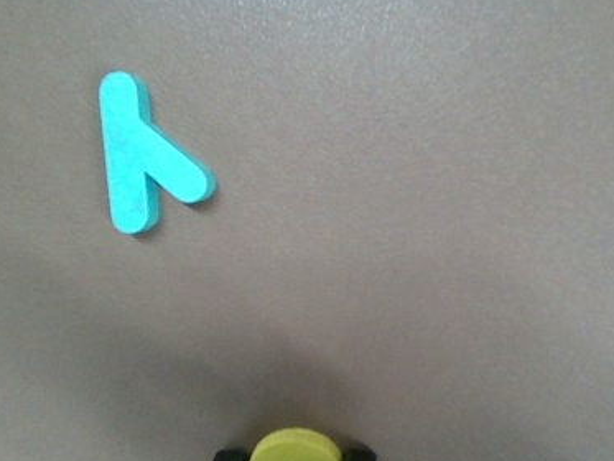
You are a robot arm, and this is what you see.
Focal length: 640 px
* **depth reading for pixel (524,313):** 0.148 meters
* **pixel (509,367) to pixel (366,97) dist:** 0.072 meters
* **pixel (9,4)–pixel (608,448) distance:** 0.177 meters
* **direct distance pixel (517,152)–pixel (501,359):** 0.049 meters
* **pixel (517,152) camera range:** 0.145 meters
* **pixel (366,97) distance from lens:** 0.147 meters
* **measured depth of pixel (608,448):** 0.150 meters
